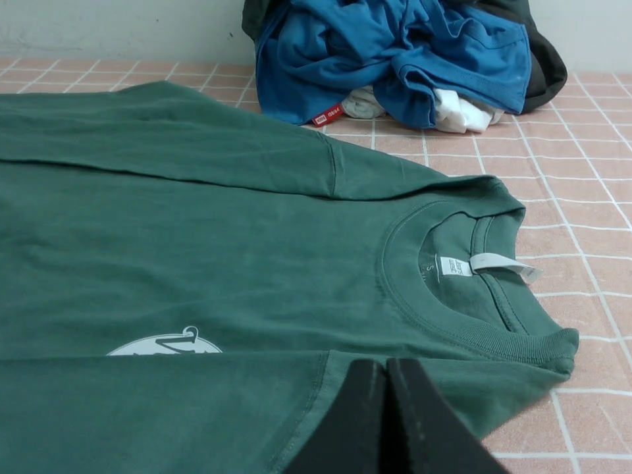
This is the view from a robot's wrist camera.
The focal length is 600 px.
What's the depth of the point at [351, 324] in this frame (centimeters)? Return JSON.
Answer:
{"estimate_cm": 35.4}
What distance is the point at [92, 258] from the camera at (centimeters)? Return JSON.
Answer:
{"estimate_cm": 41.5}
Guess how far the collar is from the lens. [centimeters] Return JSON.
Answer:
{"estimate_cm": 34.3}
